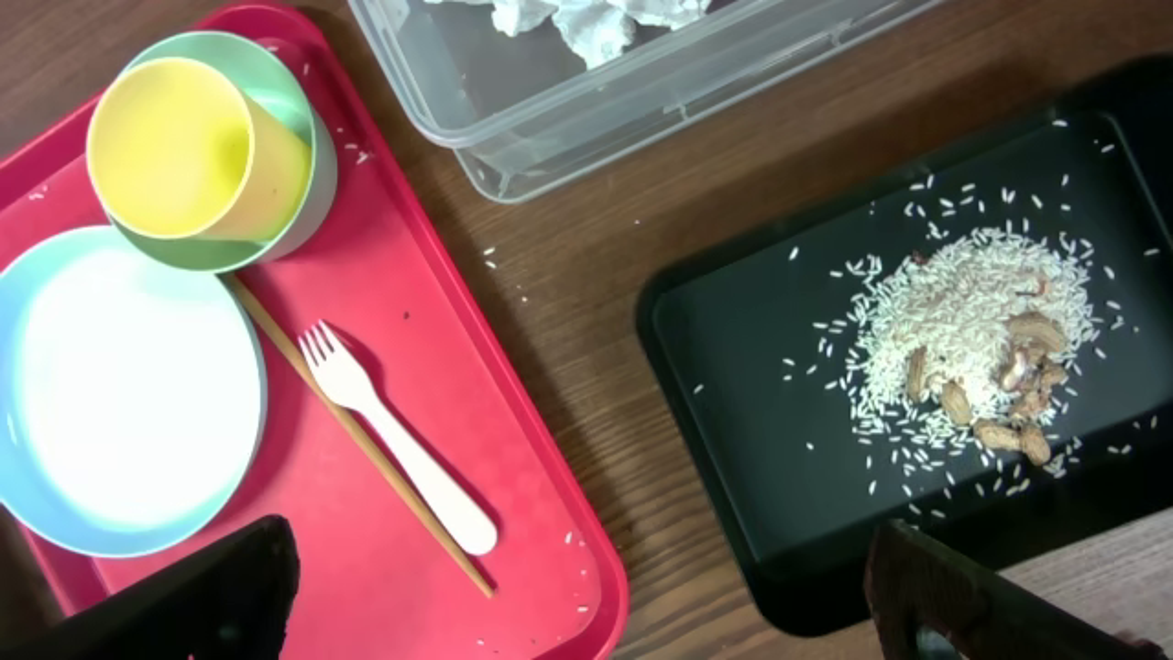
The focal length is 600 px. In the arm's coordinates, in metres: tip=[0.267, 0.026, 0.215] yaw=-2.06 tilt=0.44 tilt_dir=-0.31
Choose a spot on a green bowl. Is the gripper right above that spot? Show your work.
Green bowl: pixel (226, 52)
Where the gripper would land: (619, 395)
Gap right in the image ≈ -0.190 m
Gap up in the image ≈ 0.170 m
Image right, in the arm's axes = (cos(yaw), sin(yaw)) = (cos(-2.06), sin(-2.06)) = (-0.470, -0.883)
Image up, in the arm's axes = (-sin(yaw), cos(yaw)) = (0.883, -0.470)
Move = gap right × image right + gap up × image up = -0.190 × (-0.470, -0.883) + 0.170 × (0.883, -0.470) = (0.239, 0.088) m
Goal = tip + move = (0.267, 0.026) + (0.239, 0.088) = (0.506, 0.114) m
Length of the move = √(0.239² + 0.088²) = 0.255 m
Lined up (within 0.02 m)? 0.255 ≥ 0.02, so no
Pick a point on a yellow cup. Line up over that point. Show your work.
Yellow cup: pixel (197, 164)
Where the gripper would land: (619, 395)
Gap right in the image ≈ -0.196 m
Gap up in the image ≈ 0.112 m
Image right, in the arm's axes = (cos(yaw), sin(yaw)) = (cos(-2.06), sin(-2.06)) = (-0.470, -0.883)
Image up, in the arm's axes = (-sin(yaw), cos(yaw)) = (0.883, -0.470)
Move = gap right × image right + gap up × image up = -0.196 × (-0.470, -0.883) + 0.112 × (0.883, -0.470) = (0.191, 0.120) m
Goal = tip + move = (0.267, 0.026) + (0.191, 0.120) = (0.458, 0.146) m
Length of the move = √(0.191² + 0.120²) = 0.226 m
Lined up already (within 0.02 m)? 0.226 ≥ 0.02, so no
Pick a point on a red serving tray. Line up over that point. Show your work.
Red serving tray: pixel (389, 604)
Where the gripper would land: (619, 395)
Gap right in the image ≈ -0.127 m
Gap up in the image ≈ -0.119 m
Image right, in the arm's axes = (cos(yaw), sin(yaw)) = (cos(-2.06), sin(-2.06)) = (-0.470, -0.883)
Image up, in the arm's axes = (-sin(yaw), cos(yaw)) = (0.883, -0.470)
Move = gap right × image right + gap up × image up = -0.127 × (-0.470, -0.883) + (-0.119) × (0.883, -0.470) = (-0.045, 0.168) m
Goal = tip + move = (0.267, 0.026) + (-0.045, 0.168) = (0.222, 0.194) m
Length of the move = √((-0.045)² + 0.168²) = 0.174 m
Lined up already (within 0.02 m)? 0.174 ≥ 0.02, so no
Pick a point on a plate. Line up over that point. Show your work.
Plate: pixel (132, 367)
Where the gripper would land: (619, 395)
Gap right in the image ≈ -0.283 m
Gap up in the image ≈ 0.012 m
Image right, in the arm's axes = (cos(yaw), sin(yaw)) = (cos(-2.06), sin(-2.06)) = (-0.470, -0.883)
Image up, in the arm's axes = (-sin(yaw), cos(yaw)) = (0.883, -0.470)
Move = gap right × image right + gap up × image up = -0.283 × (-0.470, -0.883) + 0.012 × (0.883, -0.470) = (0.144, 0.244) m
Goal = tip + move = (0.267, 0.026) + (0.144, 0.244) = (0.411, 0.270) m
Length of the move = √(0.144² + 0.244²) = 0.283 m
Lined up already (within 0.02 m)? 0.283 ≥ 0.02, so no
